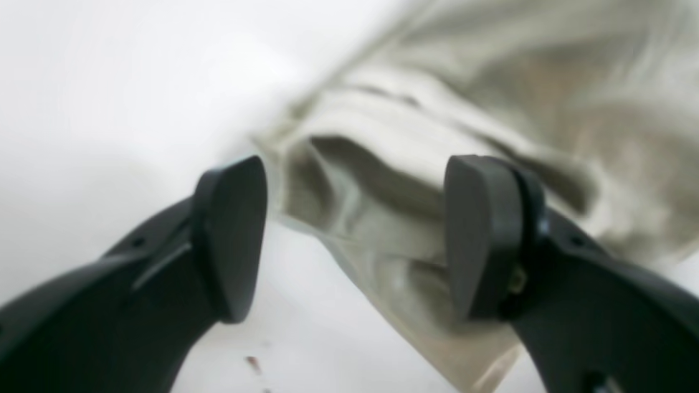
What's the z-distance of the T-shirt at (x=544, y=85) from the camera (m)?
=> 0.203m
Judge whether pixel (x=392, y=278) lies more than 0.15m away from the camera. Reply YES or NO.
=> YES
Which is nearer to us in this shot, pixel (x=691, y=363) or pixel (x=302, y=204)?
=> Pixel (x=691, y=363)
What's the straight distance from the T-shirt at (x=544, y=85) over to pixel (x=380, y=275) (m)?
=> 0.133m
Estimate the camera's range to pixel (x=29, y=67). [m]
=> 0.214m
